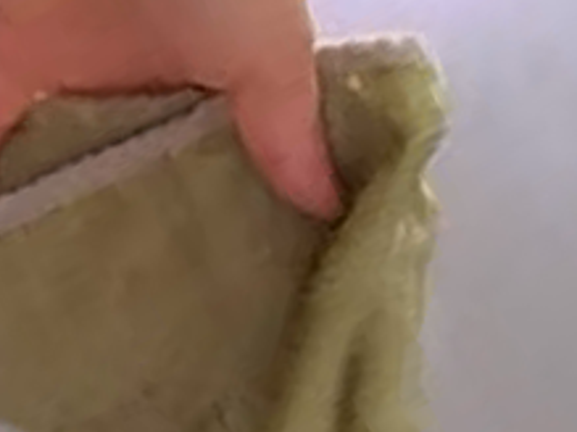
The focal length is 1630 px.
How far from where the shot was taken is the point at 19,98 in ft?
1.365

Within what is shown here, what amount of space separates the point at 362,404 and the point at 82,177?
0.091 m

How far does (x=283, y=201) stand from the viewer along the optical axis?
0.404 meters

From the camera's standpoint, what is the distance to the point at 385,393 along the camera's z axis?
0.403m

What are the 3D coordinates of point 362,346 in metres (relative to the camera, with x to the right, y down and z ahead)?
(0.018, 0.032, 0.402)

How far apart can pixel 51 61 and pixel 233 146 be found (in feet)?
0.163

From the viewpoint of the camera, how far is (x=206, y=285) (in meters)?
0.415

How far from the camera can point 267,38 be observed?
369 mm

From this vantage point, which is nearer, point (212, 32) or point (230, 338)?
point (212, 32)

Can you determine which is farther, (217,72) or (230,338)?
(230,338)

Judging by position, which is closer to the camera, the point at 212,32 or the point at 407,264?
the point at 212,32

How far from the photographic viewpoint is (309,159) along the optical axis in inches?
15.51

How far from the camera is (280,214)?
1.332 ft

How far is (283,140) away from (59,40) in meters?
0.060

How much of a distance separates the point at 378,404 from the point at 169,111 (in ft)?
0.290

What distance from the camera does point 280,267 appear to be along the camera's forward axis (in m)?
0.411

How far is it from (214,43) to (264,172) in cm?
4.0

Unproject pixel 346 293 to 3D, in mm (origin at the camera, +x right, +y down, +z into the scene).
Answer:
(14, 19, 399)

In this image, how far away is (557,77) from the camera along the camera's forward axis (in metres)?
0.654

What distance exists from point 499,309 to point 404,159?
0.691 feet

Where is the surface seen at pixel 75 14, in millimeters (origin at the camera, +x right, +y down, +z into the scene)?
(-51, -48, 387)
